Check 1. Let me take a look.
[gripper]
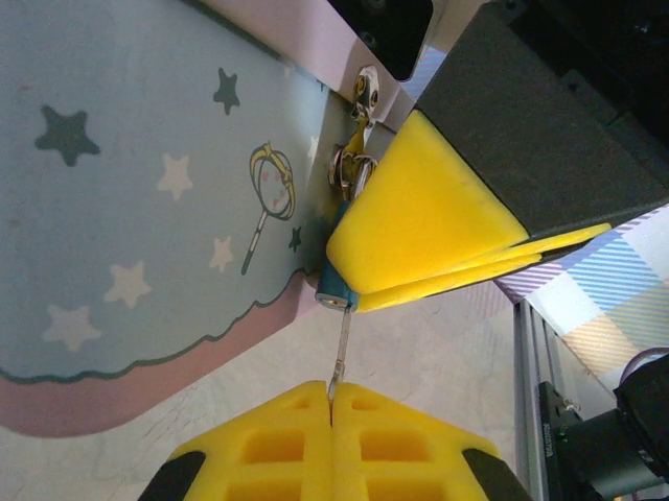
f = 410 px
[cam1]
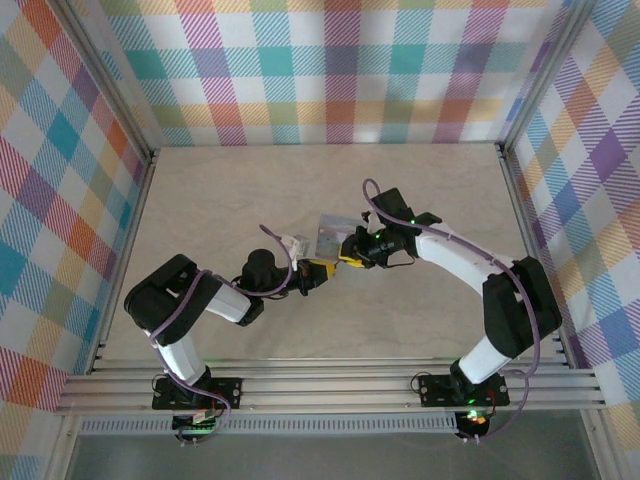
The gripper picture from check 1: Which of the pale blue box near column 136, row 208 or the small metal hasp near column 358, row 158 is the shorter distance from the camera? The pale blue box.
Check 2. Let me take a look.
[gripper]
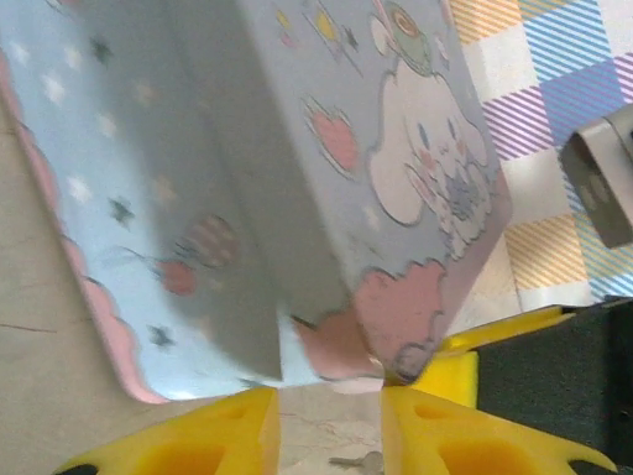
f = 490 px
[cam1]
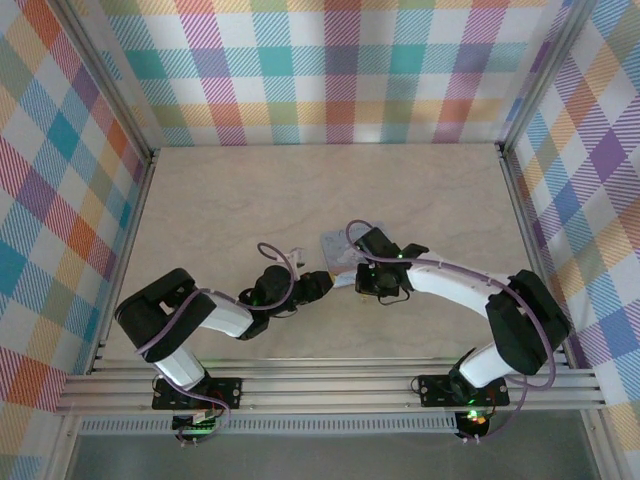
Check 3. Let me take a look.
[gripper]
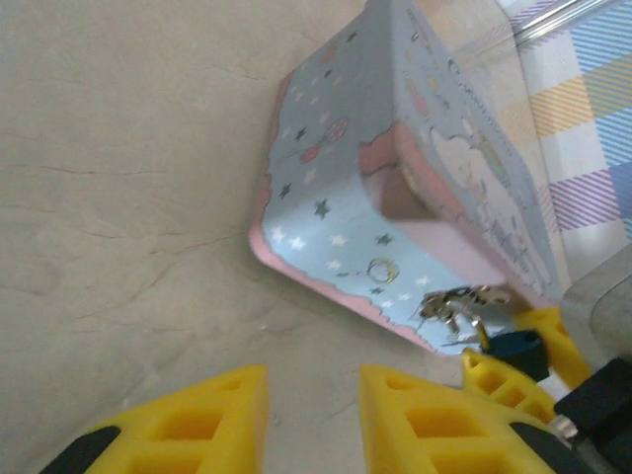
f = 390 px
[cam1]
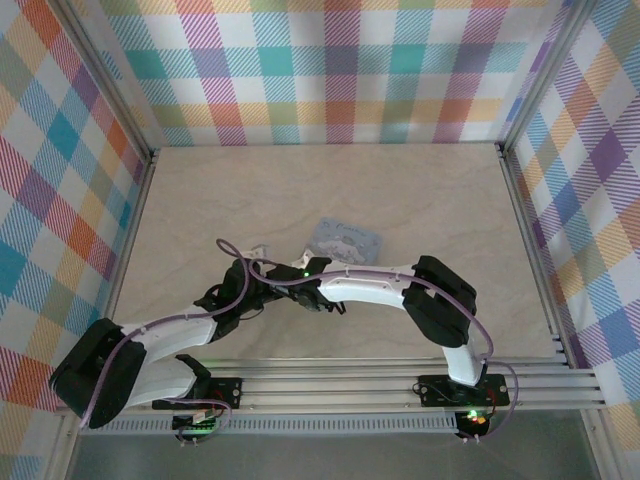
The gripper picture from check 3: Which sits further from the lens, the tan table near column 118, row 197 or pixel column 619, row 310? The tan table near column 118, row 197.
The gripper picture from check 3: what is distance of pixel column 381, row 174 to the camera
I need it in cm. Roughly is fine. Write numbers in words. Twelve centimetres.
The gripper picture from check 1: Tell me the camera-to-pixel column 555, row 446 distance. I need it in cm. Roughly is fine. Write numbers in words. Thirty-seven centimetres.
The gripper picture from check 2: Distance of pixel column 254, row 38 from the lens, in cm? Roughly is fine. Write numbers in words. Eight centimetres.
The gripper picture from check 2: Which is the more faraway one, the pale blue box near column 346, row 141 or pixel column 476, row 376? Pixel column 476, row 376.
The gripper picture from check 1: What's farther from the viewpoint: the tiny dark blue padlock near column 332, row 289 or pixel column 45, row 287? The tiny dark blue padlock near column 332, row 289.
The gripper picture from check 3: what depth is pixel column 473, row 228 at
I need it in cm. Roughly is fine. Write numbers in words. Fifteen centimetres.
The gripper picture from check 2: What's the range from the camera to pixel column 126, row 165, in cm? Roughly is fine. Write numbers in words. Ten centimetres.
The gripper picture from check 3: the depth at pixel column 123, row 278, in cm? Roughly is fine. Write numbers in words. Fourteen centimetres.
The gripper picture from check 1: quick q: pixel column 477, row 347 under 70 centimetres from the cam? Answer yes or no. Yes.
